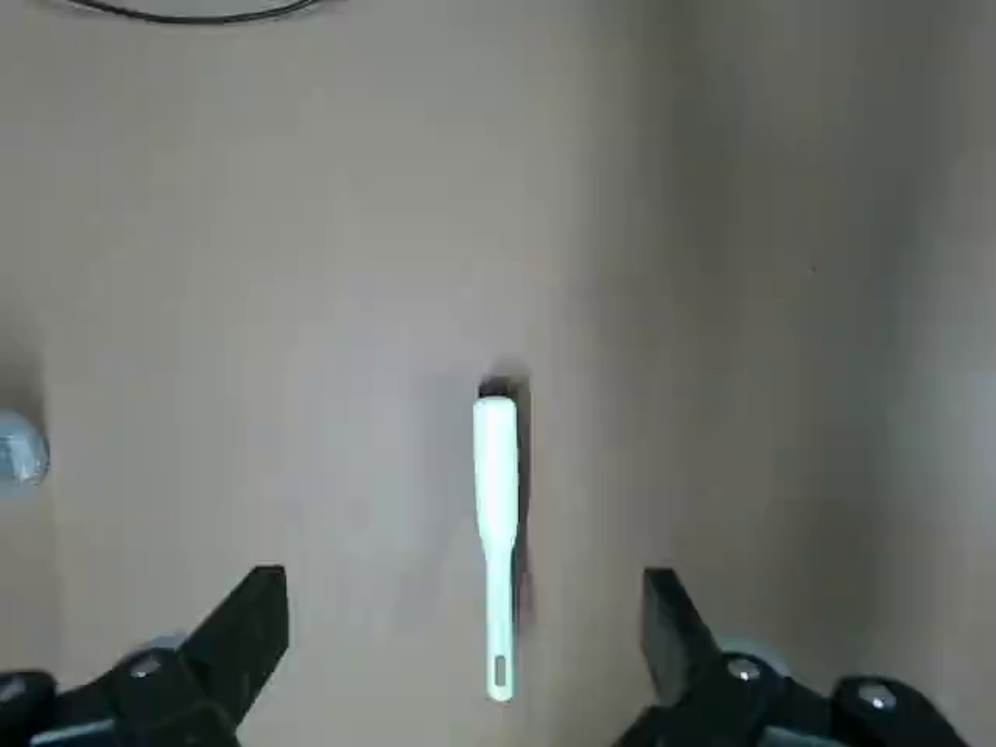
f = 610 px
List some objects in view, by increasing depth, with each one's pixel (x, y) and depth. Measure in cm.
- white brush: [494, 417], 54.1 cm
- clear plastic object: [24, 452], 59.6 cm

